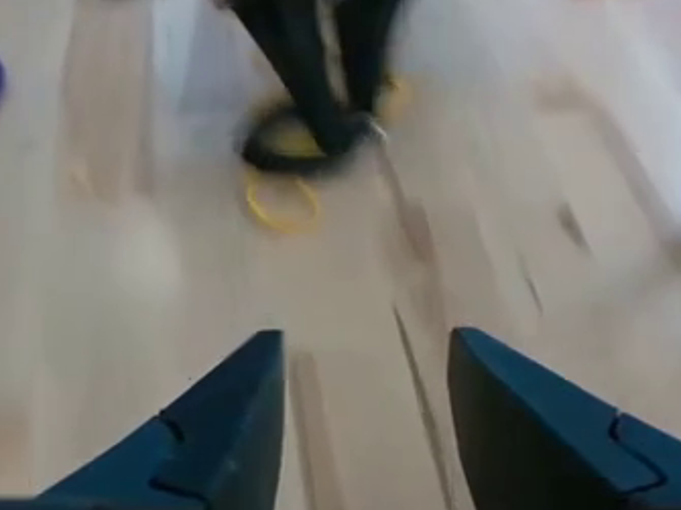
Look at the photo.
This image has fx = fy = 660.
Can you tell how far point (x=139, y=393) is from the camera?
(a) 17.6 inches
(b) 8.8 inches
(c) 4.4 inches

b

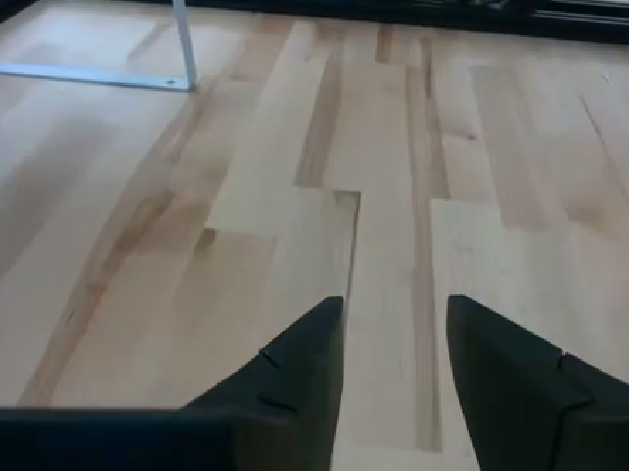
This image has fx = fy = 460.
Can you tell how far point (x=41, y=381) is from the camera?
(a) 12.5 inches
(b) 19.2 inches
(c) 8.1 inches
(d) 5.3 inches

c

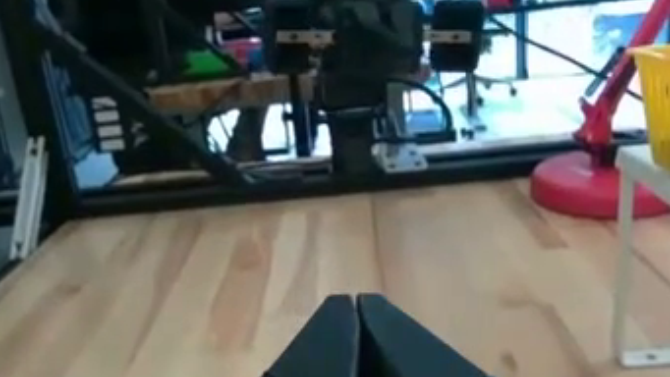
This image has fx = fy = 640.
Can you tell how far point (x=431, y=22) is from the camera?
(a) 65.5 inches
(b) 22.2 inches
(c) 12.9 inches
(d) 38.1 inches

b

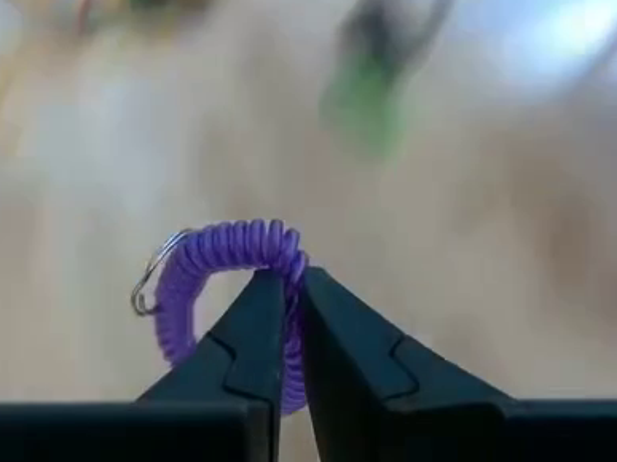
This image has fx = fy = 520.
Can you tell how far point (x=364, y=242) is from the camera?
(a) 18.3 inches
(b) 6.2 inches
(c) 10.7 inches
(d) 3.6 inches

c

